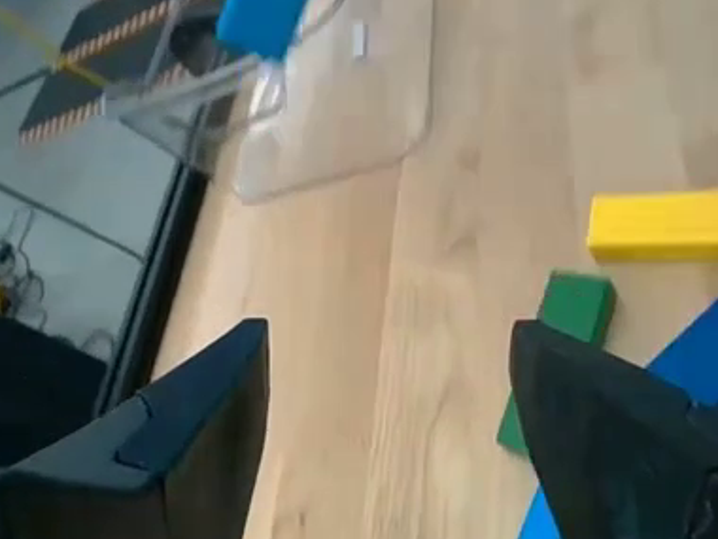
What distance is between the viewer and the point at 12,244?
8.046 feet

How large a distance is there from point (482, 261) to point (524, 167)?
0.05 meters

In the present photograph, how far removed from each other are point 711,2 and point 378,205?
7.48 inches

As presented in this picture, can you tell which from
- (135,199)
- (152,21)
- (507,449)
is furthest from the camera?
(152,21)

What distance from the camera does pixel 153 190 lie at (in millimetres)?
2079

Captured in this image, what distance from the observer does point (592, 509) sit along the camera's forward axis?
0.08 metres

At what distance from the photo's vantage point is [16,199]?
2.65m

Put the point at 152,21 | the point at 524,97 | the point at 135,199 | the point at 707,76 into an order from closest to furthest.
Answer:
the point at 707,76 → the point at 524,97 → the point at 135,199 → the point at 152,21

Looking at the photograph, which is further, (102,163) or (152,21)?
(152,21)

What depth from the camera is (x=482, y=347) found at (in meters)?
0.27

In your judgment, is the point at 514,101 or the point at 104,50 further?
the point at 104,50

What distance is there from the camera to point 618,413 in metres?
0.07

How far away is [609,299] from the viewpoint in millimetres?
245

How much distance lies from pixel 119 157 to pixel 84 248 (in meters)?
0.40

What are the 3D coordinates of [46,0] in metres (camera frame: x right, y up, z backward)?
(-2.030, 1.740, -3.820)

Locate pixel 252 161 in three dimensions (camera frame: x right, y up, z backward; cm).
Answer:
(-7.5, 7.5, -42.2)

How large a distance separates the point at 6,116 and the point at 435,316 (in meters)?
3.64

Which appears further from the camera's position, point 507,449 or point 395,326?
point 395,326

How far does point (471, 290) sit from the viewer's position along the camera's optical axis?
11.34 inches

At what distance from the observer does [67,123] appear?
2.77 m

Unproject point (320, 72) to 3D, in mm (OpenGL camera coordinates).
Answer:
(-28, 140, -433)

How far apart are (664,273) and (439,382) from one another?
0.10 meters
